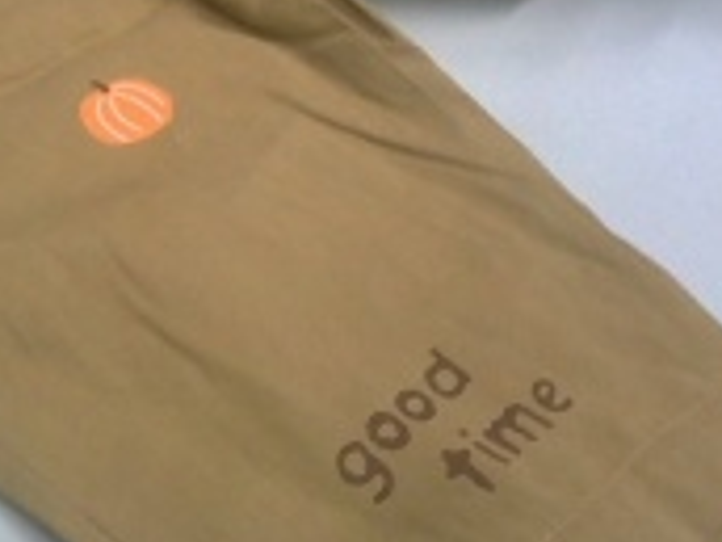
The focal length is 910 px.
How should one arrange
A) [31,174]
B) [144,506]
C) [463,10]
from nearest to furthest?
1. [144,506]
2. [31,174]
3. [463,10]

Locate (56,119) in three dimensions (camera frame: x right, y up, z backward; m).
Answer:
(-0.085, 0.042, -0.243)

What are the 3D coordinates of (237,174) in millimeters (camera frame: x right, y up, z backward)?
(-34, 26, -242)

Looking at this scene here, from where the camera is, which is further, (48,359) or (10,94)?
(10,94)

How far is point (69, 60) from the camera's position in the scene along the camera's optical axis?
0.850 feet

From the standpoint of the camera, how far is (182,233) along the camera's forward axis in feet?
0.737

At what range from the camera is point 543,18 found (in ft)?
1.039

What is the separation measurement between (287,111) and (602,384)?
0.371ft

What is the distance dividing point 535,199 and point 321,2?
3.78 inches

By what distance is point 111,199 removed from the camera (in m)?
0.228

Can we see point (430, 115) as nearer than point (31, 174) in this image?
No

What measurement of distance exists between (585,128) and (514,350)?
0.091 metres

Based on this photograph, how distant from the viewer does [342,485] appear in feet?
0.620

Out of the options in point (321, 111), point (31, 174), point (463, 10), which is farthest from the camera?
point (463, 10)

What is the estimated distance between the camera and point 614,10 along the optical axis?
32.8 centimetres

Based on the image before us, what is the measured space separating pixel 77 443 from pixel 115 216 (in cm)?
6.4

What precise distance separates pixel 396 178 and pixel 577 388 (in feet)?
0.240

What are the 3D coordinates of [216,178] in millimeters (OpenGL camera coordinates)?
(-39, 25, -239)

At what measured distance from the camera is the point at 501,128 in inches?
10.73

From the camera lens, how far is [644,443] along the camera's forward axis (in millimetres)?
209

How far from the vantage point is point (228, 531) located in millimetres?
178

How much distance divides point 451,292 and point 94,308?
8.6 cm
